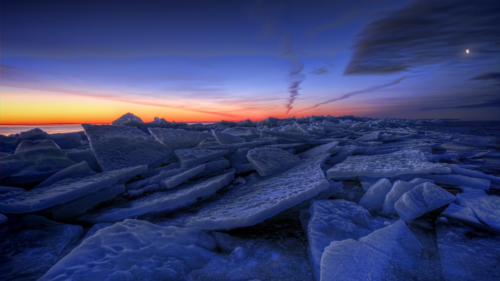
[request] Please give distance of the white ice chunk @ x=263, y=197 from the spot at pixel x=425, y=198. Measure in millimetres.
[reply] 1411 mm
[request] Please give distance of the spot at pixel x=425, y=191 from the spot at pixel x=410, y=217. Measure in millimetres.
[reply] 365 mm
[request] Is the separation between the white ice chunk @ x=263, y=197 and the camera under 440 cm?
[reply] yes
